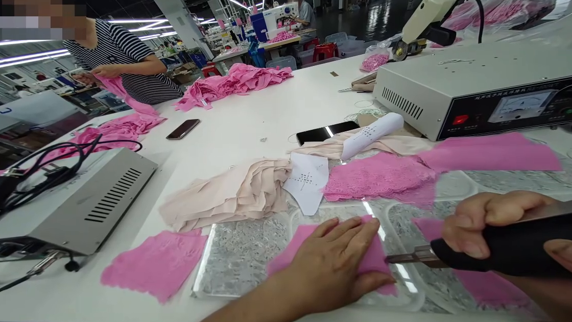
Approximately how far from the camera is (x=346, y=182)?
31.3 cm

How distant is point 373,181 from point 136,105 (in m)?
1.236

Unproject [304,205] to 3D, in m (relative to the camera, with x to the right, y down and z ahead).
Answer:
(0.033, 0.105, 0.300)

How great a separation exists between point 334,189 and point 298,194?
7.0cm

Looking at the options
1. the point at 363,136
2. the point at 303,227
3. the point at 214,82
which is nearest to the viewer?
the point at 303,227

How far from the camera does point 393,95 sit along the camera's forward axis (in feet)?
1.439

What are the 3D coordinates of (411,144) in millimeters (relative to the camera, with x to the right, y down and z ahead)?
(269, -47, 360)

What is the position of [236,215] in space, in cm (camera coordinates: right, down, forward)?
(-8.7, 12.5, 28.1)

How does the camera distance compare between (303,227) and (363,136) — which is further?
(363,136)

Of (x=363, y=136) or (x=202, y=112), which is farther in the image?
(x=202, y=112)

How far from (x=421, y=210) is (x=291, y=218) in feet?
0.668

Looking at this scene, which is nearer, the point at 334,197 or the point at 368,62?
the point at 334,197

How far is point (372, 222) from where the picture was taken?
23.0 centimetres

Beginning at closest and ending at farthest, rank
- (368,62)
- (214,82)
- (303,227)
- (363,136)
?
(303,227) < (363,136) < (368,62) < (214,82)

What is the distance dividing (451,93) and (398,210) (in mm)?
292

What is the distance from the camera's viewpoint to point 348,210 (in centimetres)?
28.5

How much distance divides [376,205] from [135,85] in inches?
62.72

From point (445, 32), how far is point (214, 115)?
88.2cm

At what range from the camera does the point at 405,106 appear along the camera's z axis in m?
0.412

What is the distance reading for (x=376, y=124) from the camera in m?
0.346

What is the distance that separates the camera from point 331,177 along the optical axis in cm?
32.8

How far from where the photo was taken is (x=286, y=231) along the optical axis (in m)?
0.276

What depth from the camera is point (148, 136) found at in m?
0.700
